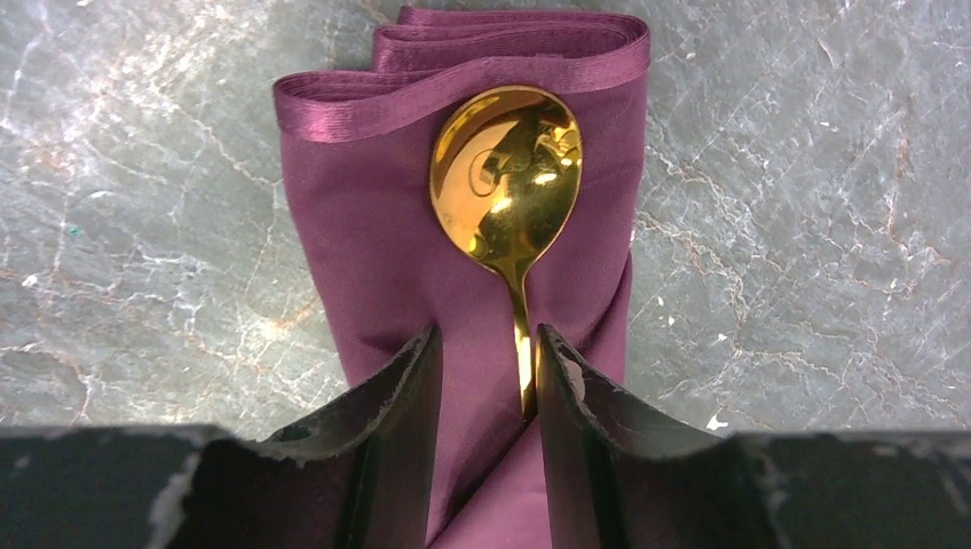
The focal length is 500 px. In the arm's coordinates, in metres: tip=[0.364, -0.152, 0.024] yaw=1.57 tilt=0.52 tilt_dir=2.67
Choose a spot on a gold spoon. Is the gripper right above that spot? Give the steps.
Gold spoon: at (507, 154)
Spot straight below the gripper: (480, 324)
Gap right in the picture: about 0.006 m
Gap up in the picture: about 0.054 m
Picture right, in the arm's axes = (cos(yaw), sin(yaw)) = (cos(1.57), sin(1.57)) = (0.001, 1.000)
Picture up, in the arm's axes = (-sin(yaw), cos(yaw)) = (-1.000, 0.001)
Move = gap right * picture right + gap up * picture up = 0.006 * (0.001, 1.000) + 0.054 * (-1.000, 0.001) = (-0.054, 0.006) m
Target = tip + move = (0.364, -0.152) + (-0.054, 0.006) = (0.310, -0.146) m
Length of the move = sqrt((-0.054)^2 + 0.006^2) = 0.054 m
Lined up (within 0.02 m)? 0.054 >= 0.02, so no
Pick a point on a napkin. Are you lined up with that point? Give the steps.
Napkin: at (399, 283)
Spot straight below the gripper: (480, 324)
Gap right in the picture: about -0.024 m
Gap up in the picture: about 0.018 m
Picture right, in the arm's axes = (cos(yaw), sin(yaw)) = (cos(1.57), sin(1.57)) = (0.001, 1.000)
Picture up, in the arm's axes = (-sin(yaw), cos(yaw)) = (-1.000, 0.001)
Move = gap right * picture right + gap up * picture up = -0.024 * (0.001, 1.000) + 0.018 * (-1.000, 0.001) = (-0.018, -0.024) m
Target = tip + move = (0.364, -0.152) + (-0.018, -0.024) = (0.346, -0.176) m
Length of the move = sqrt((-0.018)^2 + (-0.024)^2) = 0.030 m
Lined up (within 0.02 m)? 0.030 >= 0.02, so no
